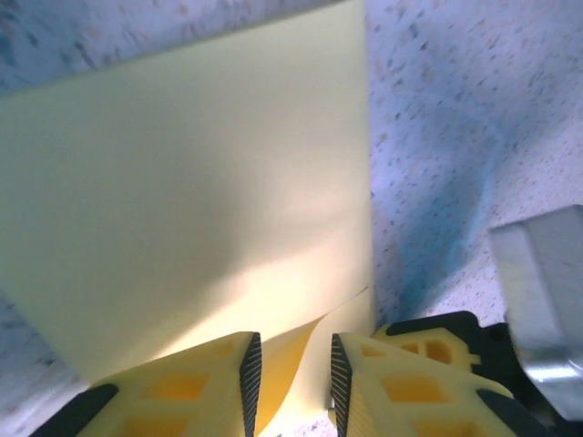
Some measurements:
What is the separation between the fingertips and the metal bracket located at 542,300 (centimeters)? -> The distance separating the metal bracket located at 542,300 from the fingertips is 6.1 centimetres.
